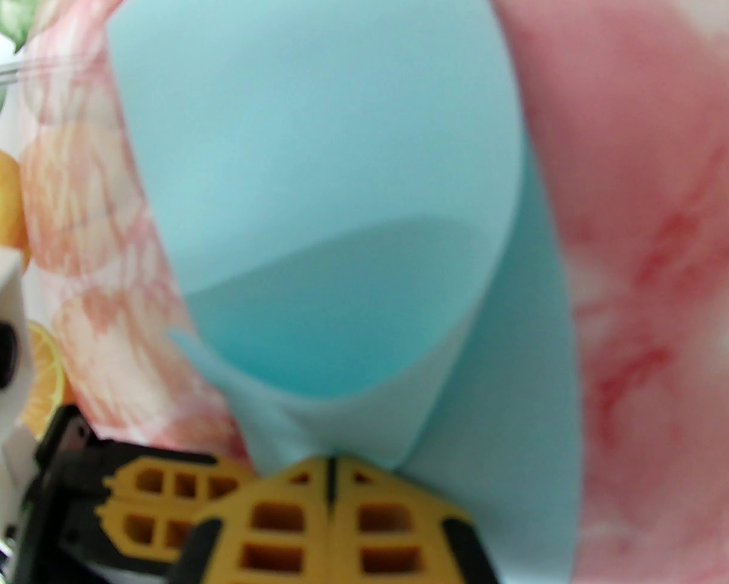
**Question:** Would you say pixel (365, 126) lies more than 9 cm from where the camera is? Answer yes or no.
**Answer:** No

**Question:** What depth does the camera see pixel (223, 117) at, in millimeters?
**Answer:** Approx. 80 mm

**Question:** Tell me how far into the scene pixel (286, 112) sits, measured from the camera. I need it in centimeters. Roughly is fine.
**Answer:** Approx. 7 cm

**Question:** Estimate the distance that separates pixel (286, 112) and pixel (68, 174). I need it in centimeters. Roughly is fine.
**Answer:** Approx. 20 cm

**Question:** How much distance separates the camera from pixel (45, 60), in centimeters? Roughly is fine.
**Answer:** Approx. 20 cm

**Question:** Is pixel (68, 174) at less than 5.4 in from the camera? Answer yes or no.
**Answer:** No

